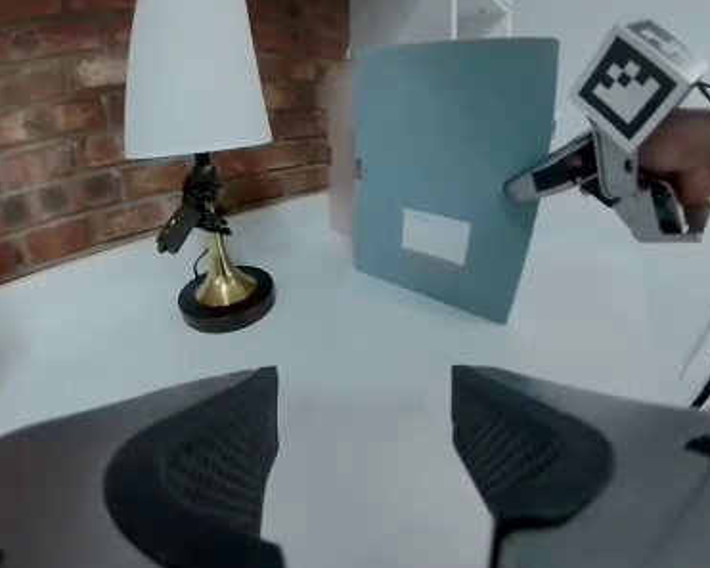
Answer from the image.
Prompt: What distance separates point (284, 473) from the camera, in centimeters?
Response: Roughly 21.1 cm.

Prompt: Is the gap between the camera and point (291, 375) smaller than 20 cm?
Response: no

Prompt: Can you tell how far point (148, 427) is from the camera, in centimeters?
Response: 5.4 cm, roughly.

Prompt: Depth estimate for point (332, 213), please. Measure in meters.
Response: Roughly 0.593 m.

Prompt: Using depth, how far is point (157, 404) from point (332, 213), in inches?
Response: About 22.0 in apart.

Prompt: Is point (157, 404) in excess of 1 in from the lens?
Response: yes

